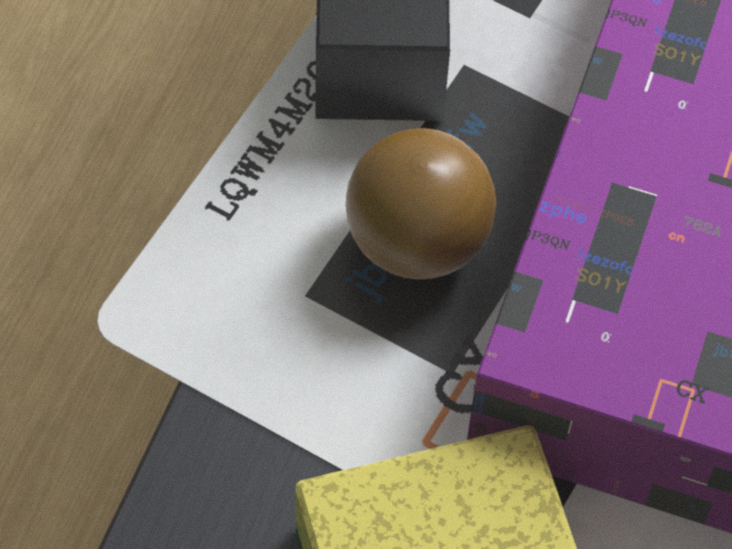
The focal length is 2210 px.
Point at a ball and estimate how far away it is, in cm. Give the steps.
Position in the image: (420, 203)
Edge pixels: (420, 128), (420, 278)
Size in pixels = 278 - 128 = 150 px
Real size ≈ 5.6 cm
Depth = focal length · real size / size in pixels = 2210 · 5.6 / 150 = 82.5 cm
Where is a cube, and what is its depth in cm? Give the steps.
Position in the image: (382, 59)
Edge pixels: (315, 59), (448, 60)
Size in pixels = √((448 - 315)² + (60 - 59)²) = 133 px
Real size ≈ 5.1 cm
Depth = focal length · real size / size in pixels = 2210 · 5.1 / 133 = 84.7 cm
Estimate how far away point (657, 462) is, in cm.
77.4
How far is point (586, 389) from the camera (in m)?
0.762
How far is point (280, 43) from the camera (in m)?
1.690
